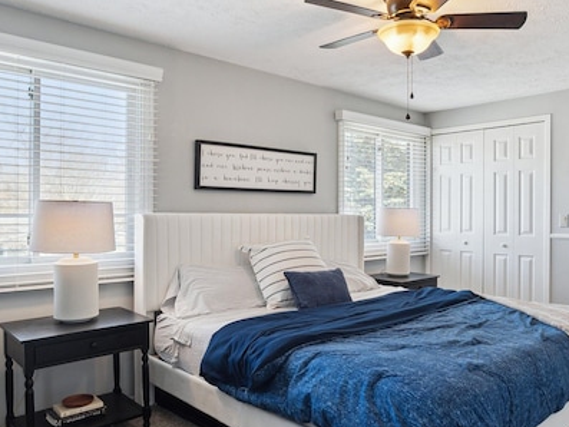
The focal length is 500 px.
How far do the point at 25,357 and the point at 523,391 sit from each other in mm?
2267

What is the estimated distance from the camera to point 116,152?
3352 mm

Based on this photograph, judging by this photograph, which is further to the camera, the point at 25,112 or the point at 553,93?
the point at 553,93

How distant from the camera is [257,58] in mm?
3724

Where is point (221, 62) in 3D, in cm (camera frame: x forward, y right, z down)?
(383, -46, -113)

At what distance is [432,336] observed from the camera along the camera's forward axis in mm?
2405

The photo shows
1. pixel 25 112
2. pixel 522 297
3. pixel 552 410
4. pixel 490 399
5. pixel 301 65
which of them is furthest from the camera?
pixel 522 297

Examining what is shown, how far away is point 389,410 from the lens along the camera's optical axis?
1709mm

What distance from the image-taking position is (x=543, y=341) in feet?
7.56

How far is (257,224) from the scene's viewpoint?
151 inches

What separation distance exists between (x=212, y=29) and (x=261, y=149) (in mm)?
1098

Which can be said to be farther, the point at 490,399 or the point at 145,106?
the point at 145,106

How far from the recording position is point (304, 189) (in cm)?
434

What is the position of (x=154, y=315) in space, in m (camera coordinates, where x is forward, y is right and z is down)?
(3.22, -0.82, 0.65)

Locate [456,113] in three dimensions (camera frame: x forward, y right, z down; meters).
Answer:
(5.24, 1.83, -1.06)

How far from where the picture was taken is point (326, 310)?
3.00 meters

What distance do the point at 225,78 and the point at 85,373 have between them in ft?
7.41

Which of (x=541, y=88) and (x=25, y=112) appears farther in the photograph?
(x=541, y=88)

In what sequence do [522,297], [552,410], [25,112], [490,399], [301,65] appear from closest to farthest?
[490,399]
[552,410]
[25,112]
[301,65]
[522,297]

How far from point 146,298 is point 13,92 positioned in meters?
1.41

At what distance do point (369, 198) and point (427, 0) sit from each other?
287cm

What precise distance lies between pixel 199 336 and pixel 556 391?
179 cm

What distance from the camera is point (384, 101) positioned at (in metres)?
4.98
